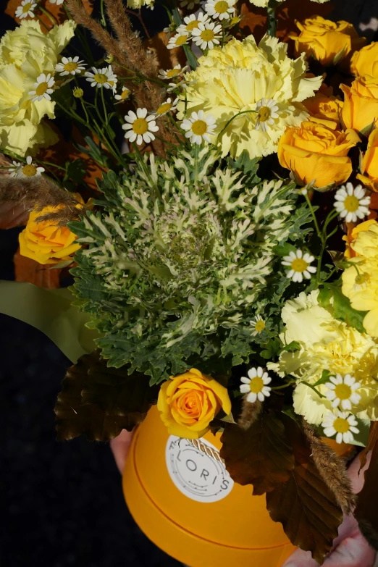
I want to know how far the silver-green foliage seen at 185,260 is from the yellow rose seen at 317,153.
about 0.087 m
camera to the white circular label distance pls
about 0.525 m
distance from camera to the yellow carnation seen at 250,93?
about 0.441 m
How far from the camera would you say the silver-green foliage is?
about 0.429 m
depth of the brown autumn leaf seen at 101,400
about 0.452 m
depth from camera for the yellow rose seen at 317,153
about 0.421 m
